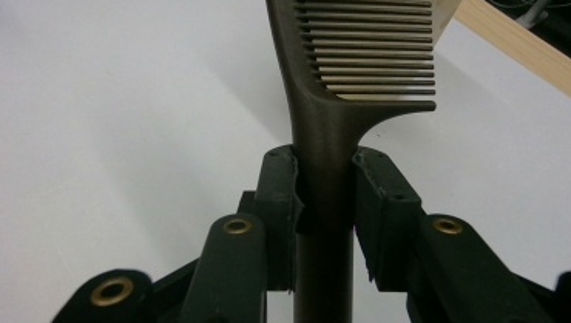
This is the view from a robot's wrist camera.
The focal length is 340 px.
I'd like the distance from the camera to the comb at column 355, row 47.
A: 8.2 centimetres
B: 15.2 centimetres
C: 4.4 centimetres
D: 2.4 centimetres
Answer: A
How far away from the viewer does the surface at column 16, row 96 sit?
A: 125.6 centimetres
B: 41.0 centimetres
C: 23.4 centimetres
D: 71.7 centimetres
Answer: C
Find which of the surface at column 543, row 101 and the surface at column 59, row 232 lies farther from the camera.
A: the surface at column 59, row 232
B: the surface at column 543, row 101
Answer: B
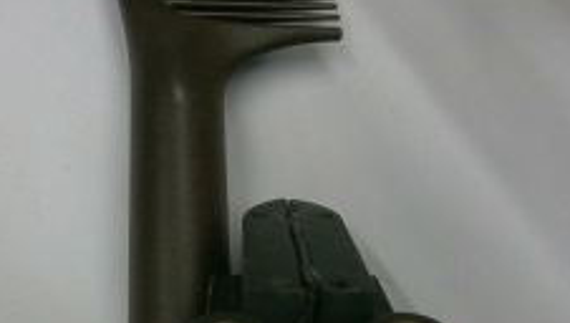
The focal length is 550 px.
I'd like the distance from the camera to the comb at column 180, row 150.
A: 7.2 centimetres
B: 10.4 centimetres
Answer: B
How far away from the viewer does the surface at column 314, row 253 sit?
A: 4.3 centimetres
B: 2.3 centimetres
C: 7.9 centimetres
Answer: C
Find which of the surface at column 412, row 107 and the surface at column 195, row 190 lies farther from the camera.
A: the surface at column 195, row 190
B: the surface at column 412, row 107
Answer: B
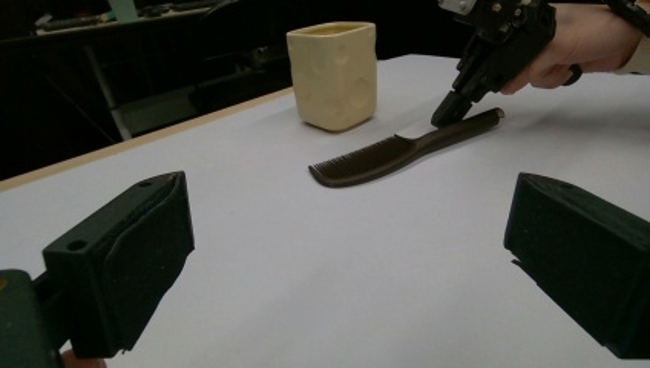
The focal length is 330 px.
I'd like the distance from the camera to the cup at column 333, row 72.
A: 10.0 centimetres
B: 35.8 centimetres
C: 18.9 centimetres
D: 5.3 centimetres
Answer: B
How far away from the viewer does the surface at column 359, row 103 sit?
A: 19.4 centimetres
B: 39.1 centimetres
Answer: B
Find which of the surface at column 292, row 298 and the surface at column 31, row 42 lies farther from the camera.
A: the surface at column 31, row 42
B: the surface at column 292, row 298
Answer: A
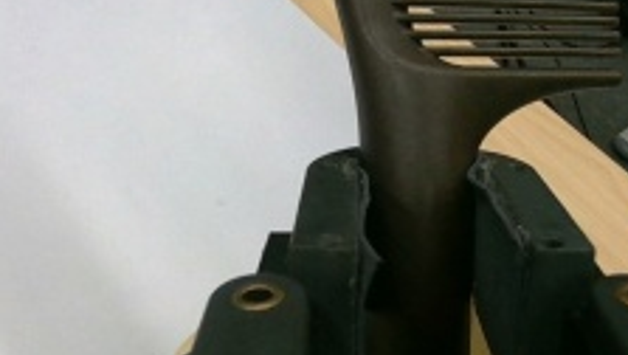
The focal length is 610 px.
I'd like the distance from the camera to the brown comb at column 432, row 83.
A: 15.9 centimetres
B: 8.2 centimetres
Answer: B
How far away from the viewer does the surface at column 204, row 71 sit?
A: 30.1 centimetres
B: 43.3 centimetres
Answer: A
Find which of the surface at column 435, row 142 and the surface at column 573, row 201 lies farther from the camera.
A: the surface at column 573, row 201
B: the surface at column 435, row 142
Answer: A
